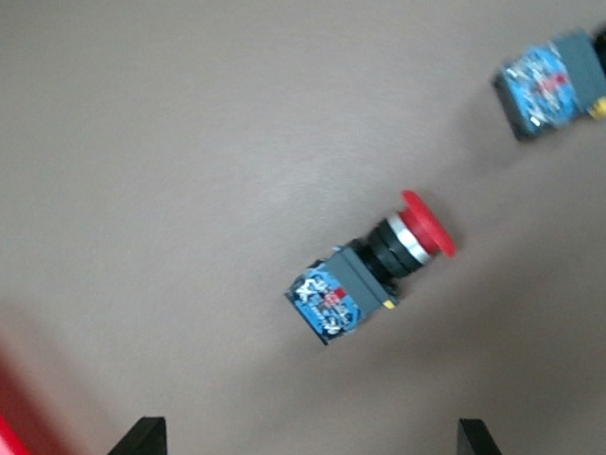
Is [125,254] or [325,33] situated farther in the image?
[125,254]

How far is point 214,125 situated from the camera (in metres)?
0.26

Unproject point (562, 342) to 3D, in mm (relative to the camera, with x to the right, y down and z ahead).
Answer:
(132, 59, 239)

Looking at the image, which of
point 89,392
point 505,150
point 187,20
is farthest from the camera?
point 89,392

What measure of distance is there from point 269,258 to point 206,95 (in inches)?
3.56

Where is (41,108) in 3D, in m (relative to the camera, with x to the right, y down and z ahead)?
(-0.140, -0.064, 0.278)

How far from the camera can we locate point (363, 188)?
25.1 cm

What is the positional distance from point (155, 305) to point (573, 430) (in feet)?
0.76

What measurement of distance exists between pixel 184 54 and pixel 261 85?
0.04 m

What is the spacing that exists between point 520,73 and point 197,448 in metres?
0.26

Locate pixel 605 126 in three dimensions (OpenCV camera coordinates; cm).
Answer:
(14.7, -4.9, 22.9)

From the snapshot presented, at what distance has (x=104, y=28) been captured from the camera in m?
0.27

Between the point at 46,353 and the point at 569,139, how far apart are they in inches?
11.96

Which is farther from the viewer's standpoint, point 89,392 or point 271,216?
point 89,392

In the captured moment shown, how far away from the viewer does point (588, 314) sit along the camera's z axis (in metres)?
0.24

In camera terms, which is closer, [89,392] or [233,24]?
[233,24]

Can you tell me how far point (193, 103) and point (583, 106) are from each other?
188 mm

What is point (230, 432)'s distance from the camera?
0.27 meters

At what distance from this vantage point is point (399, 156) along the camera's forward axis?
247mm

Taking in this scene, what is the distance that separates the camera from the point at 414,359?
9.96 inches

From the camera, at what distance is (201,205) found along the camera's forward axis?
0.874 ft

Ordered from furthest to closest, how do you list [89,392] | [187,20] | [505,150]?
[89,392]
[187,20]
[505,150]

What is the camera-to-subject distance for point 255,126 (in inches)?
10.17
